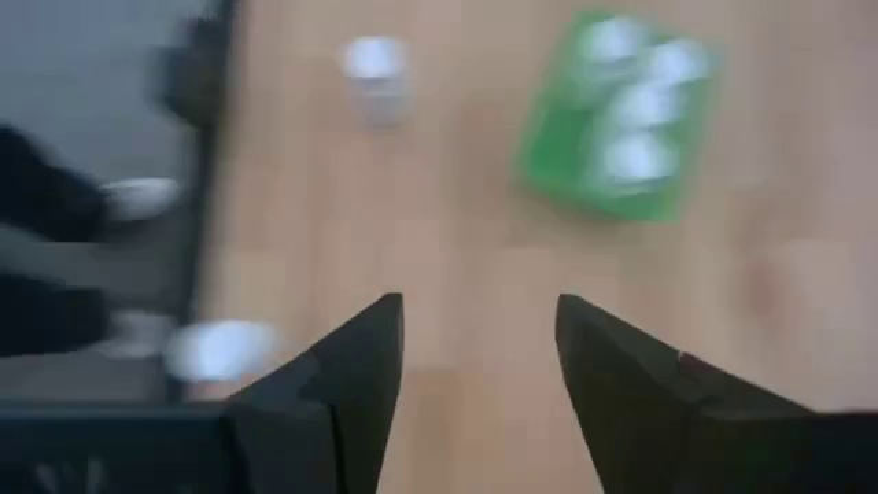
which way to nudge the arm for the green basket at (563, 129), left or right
right
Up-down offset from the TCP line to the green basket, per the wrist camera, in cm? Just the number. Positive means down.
-1.7
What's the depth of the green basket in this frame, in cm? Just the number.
37.2
